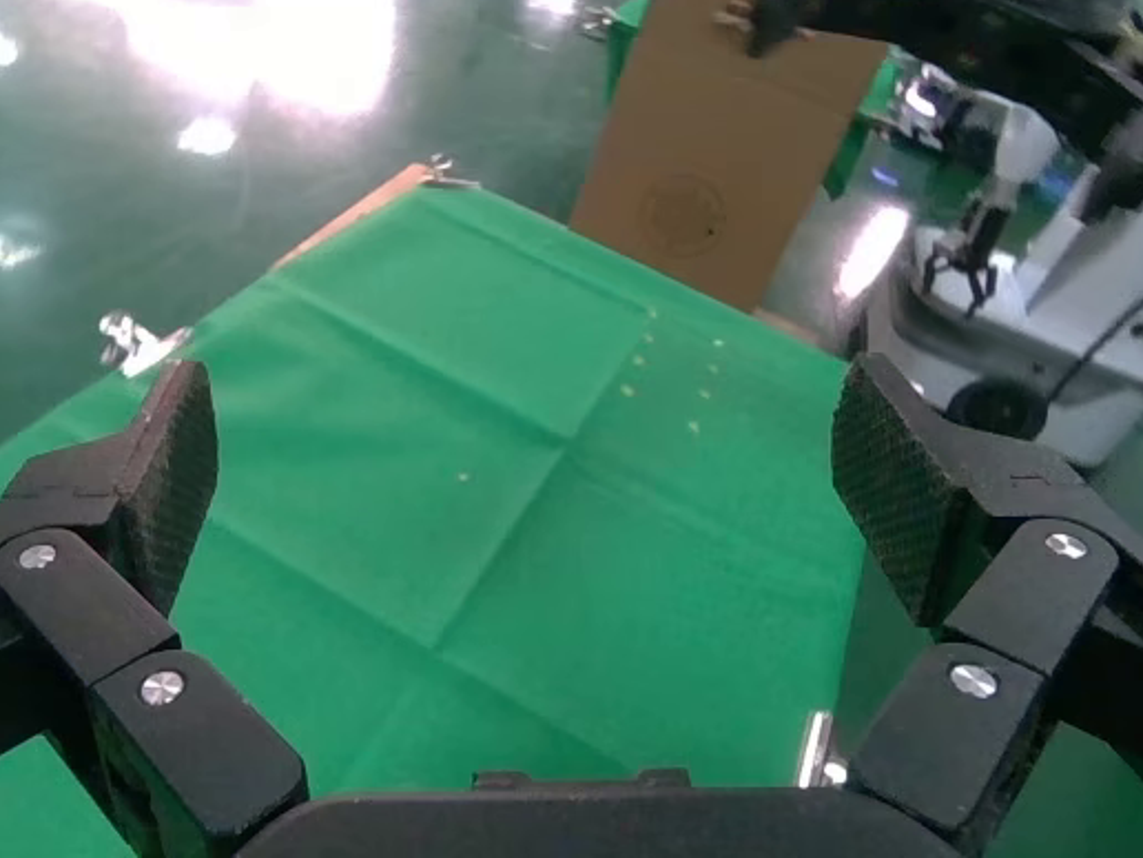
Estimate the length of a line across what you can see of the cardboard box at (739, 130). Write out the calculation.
Physical size ≈ 42.4 cm
Edges: (623, 73), (824, 172)
Size in pixels = √((824 - 623)² + (172 - 73)²) = 224 px
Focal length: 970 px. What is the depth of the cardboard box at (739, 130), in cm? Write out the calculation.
Depth = focal length × physical size / size in pixels = 970 × 42.4 / 224 = 183.6 cm
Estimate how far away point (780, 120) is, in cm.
179.8
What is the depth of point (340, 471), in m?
0.771
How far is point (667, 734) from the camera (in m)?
0.657
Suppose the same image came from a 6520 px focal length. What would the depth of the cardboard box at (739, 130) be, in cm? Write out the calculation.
Depth = focal length × physical size / size in pixels = 6520 × 42.4 / 224 = 1234.1 cm
